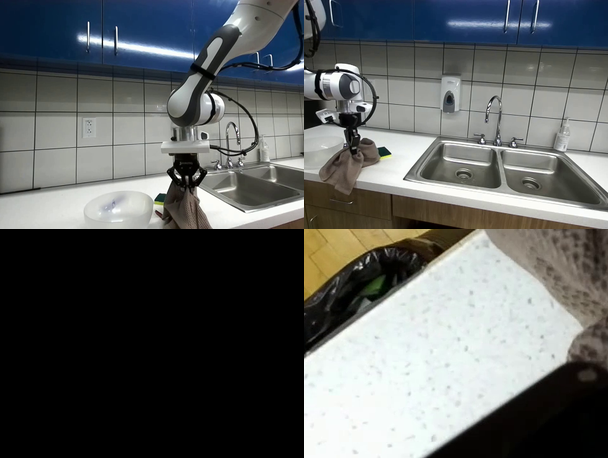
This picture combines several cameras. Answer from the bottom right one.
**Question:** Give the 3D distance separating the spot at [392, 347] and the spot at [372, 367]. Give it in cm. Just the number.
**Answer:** 1.6

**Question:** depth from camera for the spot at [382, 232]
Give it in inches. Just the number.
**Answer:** 45.1

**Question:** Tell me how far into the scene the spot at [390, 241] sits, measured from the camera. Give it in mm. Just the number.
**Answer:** 1154

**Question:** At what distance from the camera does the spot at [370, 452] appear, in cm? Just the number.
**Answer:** 31.0

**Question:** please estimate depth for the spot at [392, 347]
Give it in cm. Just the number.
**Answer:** 27.9

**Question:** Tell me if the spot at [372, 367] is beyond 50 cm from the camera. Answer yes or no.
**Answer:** No.

